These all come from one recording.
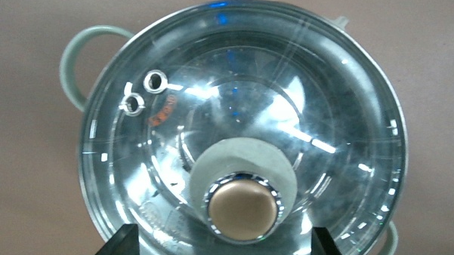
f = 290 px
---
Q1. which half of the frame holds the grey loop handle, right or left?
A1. left

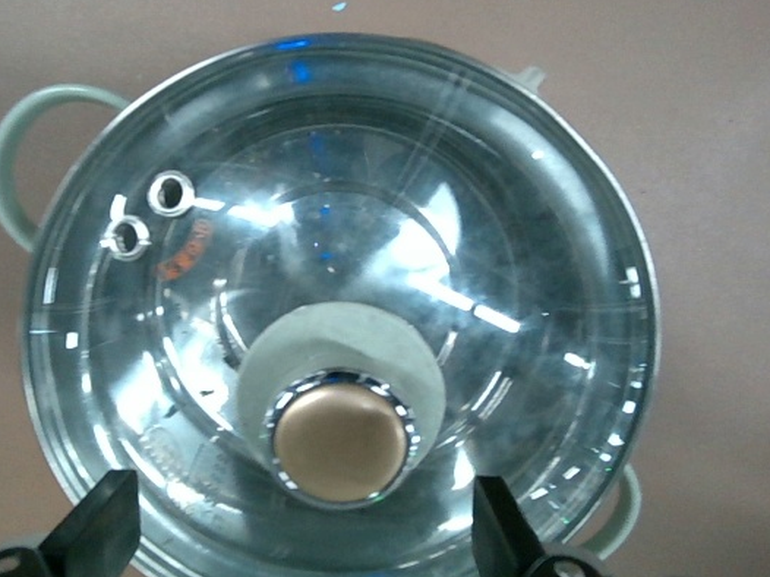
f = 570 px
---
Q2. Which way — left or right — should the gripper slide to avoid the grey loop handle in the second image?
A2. right

